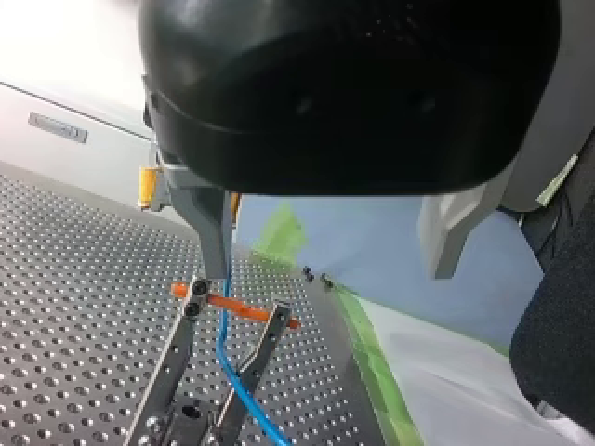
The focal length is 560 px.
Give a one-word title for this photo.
Gripper
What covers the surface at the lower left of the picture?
Metal with rows of small holes
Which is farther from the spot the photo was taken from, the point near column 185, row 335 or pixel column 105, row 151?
pixel column 105, row 151
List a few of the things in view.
Gripper fingers, perforated metal surface, orange rod, blue cable, green tape
